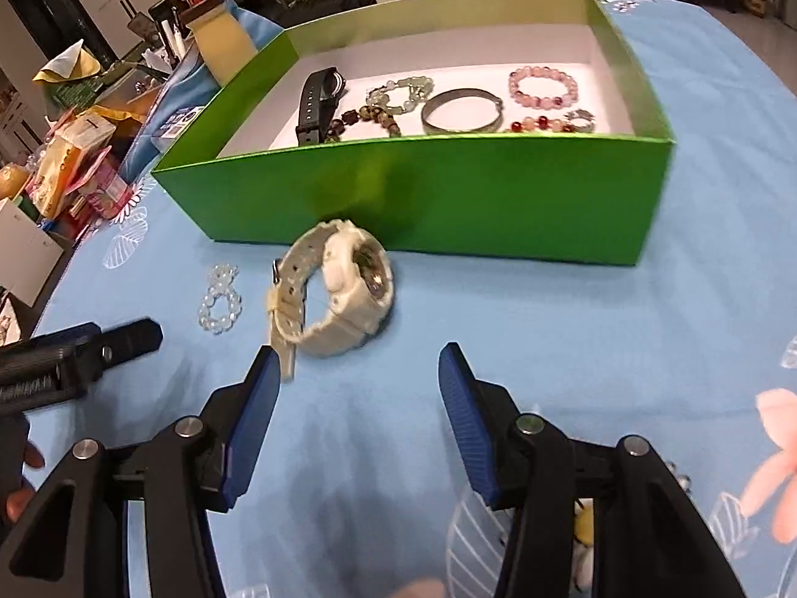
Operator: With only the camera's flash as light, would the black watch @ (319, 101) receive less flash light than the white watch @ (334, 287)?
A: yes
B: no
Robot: A
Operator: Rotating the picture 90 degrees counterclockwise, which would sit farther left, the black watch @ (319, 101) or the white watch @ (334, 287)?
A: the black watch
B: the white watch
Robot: A
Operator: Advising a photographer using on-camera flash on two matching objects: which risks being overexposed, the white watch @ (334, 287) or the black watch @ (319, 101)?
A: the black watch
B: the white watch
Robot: B
